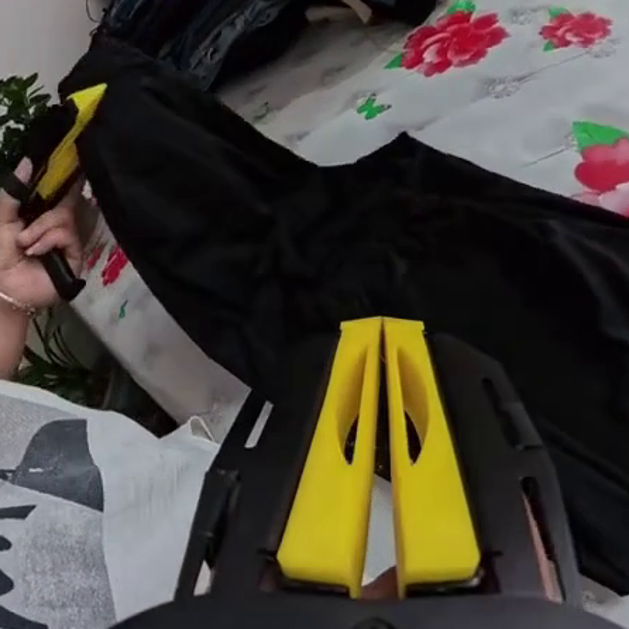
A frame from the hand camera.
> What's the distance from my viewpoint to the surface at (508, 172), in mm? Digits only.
292
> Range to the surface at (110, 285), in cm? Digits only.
73.1
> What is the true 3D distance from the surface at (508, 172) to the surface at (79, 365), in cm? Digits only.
132.9
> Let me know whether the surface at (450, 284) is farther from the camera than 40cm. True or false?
False.
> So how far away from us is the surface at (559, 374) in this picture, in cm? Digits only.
21.3
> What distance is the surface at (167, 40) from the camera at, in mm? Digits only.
598
